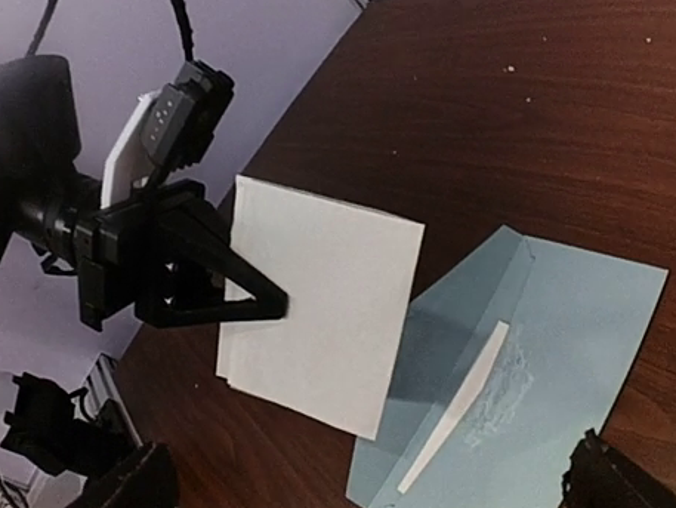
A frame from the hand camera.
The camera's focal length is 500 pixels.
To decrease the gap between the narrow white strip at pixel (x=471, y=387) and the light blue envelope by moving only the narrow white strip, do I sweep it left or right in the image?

right

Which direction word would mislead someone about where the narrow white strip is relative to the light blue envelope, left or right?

right

